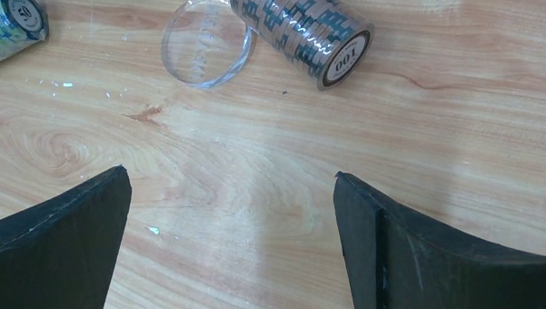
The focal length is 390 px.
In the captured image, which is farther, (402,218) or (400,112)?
(400,112)

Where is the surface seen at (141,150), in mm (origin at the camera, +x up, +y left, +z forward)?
(3, 82, 238)

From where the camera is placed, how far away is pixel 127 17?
0.841ft

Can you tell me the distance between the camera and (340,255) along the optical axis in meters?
0.197

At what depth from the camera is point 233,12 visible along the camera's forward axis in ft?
0.748

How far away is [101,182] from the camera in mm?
123

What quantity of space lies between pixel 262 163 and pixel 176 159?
2.12 inches

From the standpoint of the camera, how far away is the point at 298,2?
0.587ft

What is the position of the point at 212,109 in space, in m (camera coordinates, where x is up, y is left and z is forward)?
(0.027, 0.036, 0.228)

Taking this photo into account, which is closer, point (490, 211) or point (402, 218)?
point (402, 218)

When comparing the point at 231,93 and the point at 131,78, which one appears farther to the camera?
the point at 131,78

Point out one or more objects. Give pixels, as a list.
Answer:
- clear round disc (207,40)

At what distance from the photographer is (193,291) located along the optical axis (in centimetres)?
21.6

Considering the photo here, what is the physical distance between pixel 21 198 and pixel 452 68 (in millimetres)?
282

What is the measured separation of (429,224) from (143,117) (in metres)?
0.192

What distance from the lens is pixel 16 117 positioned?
10.77 inches

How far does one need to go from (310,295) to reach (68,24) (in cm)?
24.8

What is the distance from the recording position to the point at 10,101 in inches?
10.94
